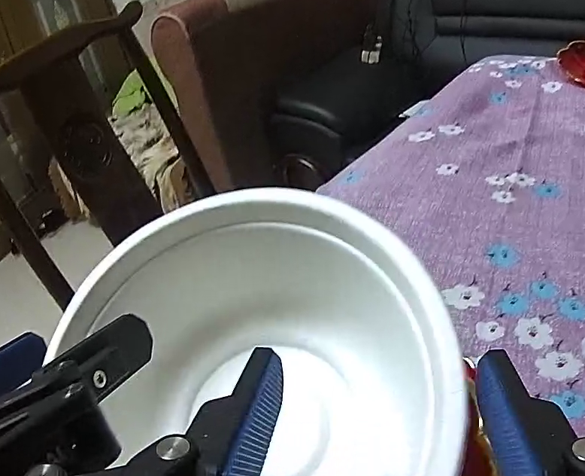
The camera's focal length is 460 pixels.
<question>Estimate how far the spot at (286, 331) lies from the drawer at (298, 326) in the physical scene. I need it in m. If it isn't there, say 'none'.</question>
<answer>none</answer>
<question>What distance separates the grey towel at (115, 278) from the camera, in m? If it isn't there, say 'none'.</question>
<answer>none</answer>
